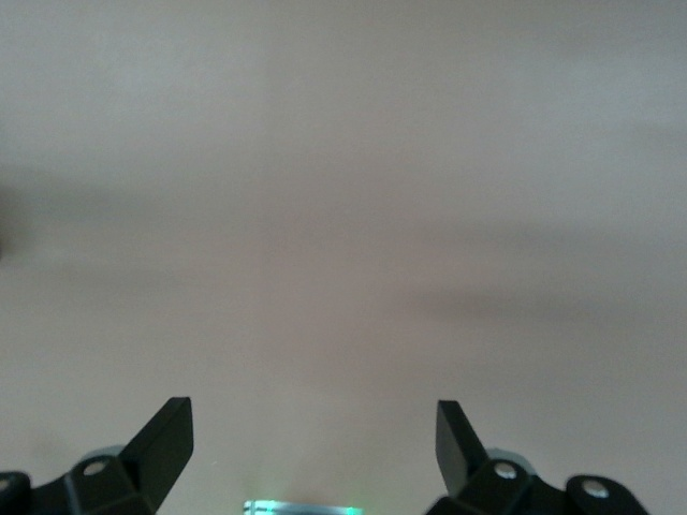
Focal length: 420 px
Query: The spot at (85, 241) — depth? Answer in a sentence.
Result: The camera's distance to the spot at (85, 241) comes out to 21.5 inches.
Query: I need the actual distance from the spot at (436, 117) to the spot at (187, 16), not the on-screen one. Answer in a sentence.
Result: Going straight from the spot at (436, 117) to the spot at (187, 16) covers 12.1 inches.
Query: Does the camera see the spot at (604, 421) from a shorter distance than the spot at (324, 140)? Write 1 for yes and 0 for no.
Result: 0
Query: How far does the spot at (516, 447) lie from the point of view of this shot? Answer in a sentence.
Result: Relative to the camera, the spot at (516, 447) sits at a depth of 24.7 inches.
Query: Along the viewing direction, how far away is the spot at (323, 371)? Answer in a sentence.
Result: The distance from the camera to the spot at (323, 371) is 23.5 inches.
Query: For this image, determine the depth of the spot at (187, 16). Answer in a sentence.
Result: The camera's distance to the spot at (187, 16) comes out to 18.3 inches.
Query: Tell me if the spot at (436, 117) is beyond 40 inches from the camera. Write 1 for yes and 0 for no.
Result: 0
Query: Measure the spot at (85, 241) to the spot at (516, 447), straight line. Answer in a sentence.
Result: The distance of the spot at (85, 241) from the spot at (516, 447) is about 27.0 inches.
